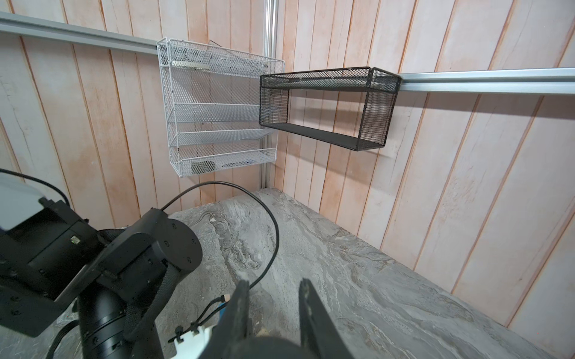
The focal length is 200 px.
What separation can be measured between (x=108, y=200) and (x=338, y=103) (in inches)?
27.44

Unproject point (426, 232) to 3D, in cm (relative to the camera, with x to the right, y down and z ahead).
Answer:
(33.1, 11.3, 44.1)

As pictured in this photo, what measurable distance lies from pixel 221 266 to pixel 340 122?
0.461 metres

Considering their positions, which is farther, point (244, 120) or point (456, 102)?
point (244, 120)

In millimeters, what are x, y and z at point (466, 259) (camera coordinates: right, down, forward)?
(375, 151, 393)

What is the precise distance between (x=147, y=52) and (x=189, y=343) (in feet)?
1.933

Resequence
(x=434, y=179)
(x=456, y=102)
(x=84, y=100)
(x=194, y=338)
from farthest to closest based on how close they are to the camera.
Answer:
(x=84, y=100) > (x=434, y=179) > (x=456, y=102) > (x=194, y=338)

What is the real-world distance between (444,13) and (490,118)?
0.635 feet

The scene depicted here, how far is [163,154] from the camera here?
61.5cm

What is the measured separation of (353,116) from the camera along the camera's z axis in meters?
0.532

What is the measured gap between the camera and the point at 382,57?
1.501 feet

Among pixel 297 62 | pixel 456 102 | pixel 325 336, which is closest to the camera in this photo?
pixel 325 336

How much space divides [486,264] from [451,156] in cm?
19.6

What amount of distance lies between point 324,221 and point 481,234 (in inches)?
13.66

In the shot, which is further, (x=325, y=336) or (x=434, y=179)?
(x=434, y=179)

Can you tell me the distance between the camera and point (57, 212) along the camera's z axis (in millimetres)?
172

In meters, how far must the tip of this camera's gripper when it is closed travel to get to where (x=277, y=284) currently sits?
0.350

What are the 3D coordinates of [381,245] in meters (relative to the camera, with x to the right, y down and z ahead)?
(0.275, 0.167, 0.525)

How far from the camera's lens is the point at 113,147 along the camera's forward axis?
540 mm

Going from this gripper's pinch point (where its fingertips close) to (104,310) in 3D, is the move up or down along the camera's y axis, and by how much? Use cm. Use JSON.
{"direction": "down", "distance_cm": 5.8}

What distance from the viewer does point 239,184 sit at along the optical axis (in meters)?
0.801

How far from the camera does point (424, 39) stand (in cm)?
39.3

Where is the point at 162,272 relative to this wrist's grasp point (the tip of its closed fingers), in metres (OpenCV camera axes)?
(-0.106, 0.032, 0.091)

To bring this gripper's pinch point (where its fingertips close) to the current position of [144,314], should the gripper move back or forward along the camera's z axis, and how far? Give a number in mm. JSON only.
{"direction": "forward", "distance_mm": 81}

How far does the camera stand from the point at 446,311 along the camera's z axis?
0.374 meters

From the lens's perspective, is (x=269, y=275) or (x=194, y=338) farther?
(x=269, y=275)

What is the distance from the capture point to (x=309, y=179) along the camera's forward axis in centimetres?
69.8
